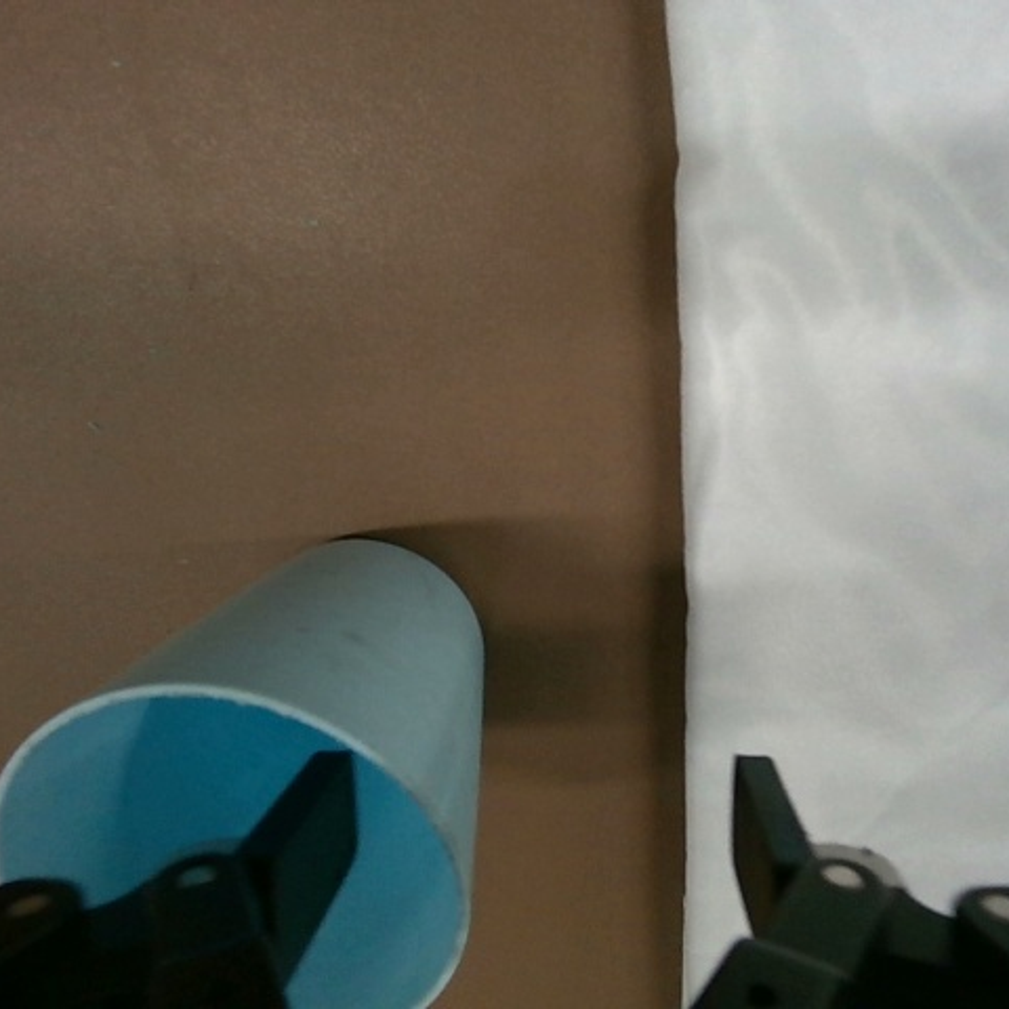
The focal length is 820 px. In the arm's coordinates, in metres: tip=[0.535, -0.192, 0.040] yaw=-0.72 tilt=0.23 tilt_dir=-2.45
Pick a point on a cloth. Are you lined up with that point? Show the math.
Cloth: at (972, 219)
Spot straight below the gripper: (559, 699)
Gap right in the image: about 0.085 m
Gap up in the image: about 0.113 m
Image right, in the arm's axes = (cos(yaw), sin(yaw)) = (cos(-0.72), sin(-0.72)) = (0.752, -0.659)
Image up, in the arm's axes = (-sin(yaw), cos(yaw)) = (0.659, 0.752)
Move = gap right * image right + gap up * image up = 0.085 * (0.752, -0.659) + 0.113 * (0.659, 0.752) = (0.138, 0.029) m
Goal = tip + move = (0.535, -0.192) + (0.138, 0.029) = (0.673, -0.163) m
Distance to move = sqrt(0.138^2 + 0.029^2) = 0.141 m
Lined up (within 0.02 m)? 0.141 >= 0.02, so no
